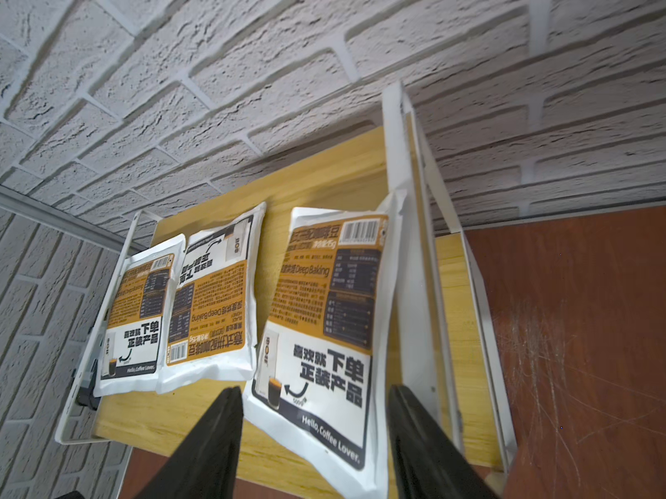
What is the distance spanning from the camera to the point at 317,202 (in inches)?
7.77

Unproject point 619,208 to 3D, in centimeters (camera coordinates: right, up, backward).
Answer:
(37.9, 5.1, -39.5)

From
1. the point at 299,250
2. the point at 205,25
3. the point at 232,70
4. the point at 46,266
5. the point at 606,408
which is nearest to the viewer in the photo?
the point at 299,250

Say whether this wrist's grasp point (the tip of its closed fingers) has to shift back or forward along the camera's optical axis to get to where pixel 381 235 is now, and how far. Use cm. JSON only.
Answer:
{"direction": "forward", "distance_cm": 3.8}

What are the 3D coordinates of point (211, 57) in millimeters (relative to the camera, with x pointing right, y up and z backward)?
(-121, 179, -269)

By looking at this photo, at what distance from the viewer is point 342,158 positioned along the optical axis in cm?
20.7

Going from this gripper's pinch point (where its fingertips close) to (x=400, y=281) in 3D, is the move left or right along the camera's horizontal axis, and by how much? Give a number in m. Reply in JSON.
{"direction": "right", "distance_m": 0.034}

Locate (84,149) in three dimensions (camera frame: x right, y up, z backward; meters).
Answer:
(-0.398, 0.149, -0.420)

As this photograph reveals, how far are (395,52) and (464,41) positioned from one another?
0.178ft

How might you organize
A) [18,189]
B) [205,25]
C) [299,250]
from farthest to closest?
[18,189]
[205,25]
[299,250]

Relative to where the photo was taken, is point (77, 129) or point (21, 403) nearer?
point (77, 129)

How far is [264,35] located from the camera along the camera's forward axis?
0.800 feet

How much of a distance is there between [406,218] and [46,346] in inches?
34.89

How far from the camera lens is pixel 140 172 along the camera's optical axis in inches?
18.18

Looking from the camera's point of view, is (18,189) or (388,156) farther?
(18,189)

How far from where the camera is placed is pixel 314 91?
0.292 meters

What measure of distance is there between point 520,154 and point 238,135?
1.147ft

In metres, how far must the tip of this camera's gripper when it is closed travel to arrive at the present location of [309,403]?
0.030

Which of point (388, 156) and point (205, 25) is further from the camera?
point (205, 25)

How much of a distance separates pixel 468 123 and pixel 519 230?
0.703 feet

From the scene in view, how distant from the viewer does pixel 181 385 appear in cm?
19.6

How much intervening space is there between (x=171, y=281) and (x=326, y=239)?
16.0 centimetres

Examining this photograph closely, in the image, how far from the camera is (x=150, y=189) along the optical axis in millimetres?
507

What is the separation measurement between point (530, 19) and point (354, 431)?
0.947 feet

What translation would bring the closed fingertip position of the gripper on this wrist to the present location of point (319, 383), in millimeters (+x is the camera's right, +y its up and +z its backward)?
(-1, -5, -27)

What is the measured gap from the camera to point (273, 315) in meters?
0.158

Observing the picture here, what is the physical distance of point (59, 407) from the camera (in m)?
0.628
